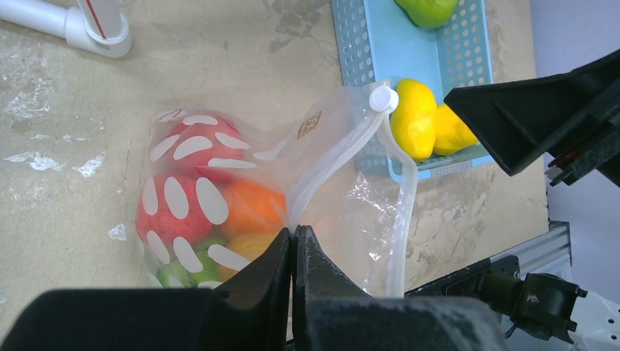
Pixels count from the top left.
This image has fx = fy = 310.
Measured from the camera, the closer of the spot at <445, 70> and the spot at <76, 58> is the spot at <76, 58>.
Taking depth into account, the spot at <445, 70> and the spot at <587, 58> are 35.4 centimetres apart.
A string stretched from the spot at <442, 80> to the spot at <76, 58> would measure 48.9 centimetres.
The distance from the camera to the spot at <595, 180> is 63.2 centimetres.
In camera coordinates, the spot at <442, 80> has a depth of 51.1 centimetres.
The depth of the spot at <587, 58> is 61.6 centimetres.
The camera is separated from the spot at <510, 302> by 48.7 centimetres.
